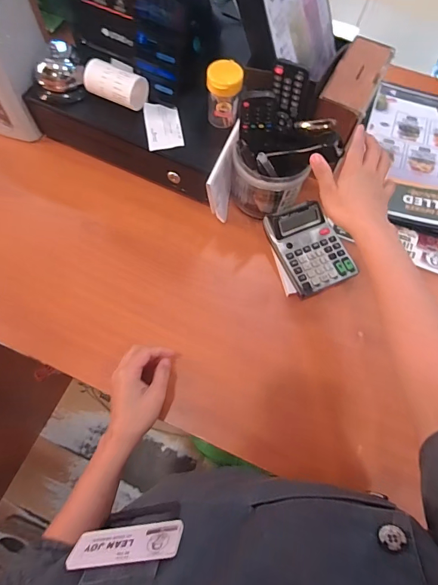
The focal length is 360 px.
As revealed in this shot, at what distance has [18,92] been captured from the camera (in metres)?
0.546

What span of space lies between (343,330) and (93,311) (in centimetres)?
36.5

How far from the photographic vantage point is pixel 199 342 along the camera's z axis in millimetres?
526

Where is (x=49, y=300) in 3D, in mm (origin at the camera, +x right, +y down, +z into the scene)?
(-251, 11, 533)

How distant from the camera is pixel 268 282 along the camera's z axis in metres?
0.552

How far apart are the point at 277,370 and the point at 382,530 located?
26.4cm

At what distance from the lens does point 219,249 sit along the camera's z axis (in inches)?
22.47

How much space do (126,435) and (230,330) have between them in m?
0.199

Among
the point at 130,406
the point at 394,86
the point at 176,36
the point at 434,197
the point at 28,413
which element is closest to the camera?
the point at 130,406

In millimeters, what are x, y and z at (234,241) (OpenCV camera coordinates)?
(24, -81, 576)

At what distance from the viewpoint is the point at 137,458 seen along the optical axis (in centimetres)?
127.8

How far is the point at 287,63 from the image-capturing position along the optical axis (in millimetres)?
430

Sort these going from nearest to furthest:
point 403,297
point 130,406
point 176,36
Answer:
point 403,297
point 130,406
point 176,36

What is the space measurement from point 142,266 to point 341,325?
0.310 meters

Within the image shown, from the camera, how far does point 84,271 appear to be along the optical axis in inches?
21.77

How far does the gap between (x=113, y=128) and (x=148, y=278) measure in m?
0.246

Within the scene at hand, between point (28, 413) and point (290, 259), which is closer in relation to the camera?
point (290, 259)

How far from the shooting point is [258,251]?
0.574m

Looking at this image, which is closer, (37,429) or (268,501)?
(268,501)

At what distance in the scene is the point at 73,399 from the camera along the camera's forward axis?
53.36 inches

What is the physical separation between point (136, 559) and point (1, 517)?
1.319 m

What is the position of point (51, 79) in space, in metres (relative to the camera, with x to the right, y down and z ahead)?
(-0.254, -0.322, 0.530)

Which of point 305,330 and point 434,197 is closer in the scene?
point 305,330
